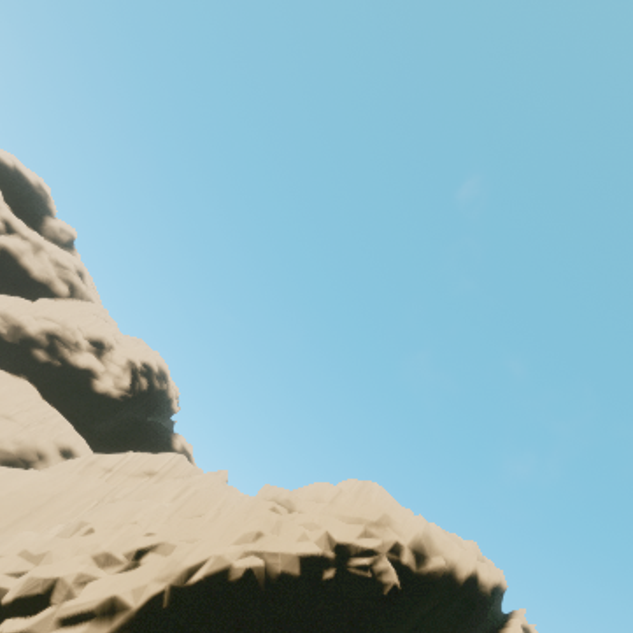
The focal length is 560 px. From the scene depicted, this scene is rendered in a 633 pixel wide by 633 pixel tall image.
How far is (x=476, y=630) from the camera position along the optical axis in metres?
21.4

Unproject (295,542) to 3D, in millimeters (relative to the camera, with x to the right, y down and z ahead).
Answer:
(-709, 7765, 18179)

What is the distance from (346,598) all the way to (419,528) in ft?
13.4

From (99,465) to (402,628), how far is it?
28642 mm

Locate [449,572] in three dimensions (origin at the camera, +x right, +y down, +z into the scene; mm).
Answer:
(5045, 9764, 20053)

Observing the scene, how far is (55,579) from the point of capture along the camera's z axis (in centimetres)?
1704

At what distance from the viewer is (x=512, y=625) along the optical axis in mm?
20991

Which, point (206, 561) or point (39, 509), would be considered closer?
point (206, 561)

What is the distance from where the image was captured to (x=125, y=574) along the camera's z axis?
17.1m

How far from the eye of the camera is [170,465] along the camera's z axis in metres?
40.5

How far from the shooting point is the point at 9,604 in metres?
17.1

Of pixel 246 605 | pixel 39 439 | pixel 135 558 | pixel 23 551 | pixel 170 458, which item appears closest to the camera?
pixel 246 605

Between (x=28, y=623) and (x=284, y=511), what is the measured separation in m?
8.85

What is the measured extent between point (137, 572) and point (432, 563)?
34.0 feet

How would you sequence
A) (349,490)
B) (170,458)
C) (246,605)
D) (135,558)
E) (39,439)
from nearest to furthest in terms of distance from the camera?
(246,605)
(135,558)
(349,490)
(170,458)
(39,439)

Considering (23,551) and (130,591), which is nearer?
(130,591)

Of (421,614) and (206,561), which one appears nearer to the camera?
(206,561)

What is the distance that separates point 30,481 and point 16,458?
43964 millimetres

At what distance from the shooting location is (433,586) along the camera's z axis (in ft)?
64.0

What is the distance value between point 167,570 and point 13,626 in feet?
16.5

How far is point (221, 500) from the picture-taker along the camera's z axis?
21815 millimetres

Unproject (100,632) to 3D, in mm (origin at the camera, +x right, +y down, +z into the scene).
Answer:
(-6363, 9371, 15503)

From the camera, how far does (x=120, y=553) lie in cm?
1776
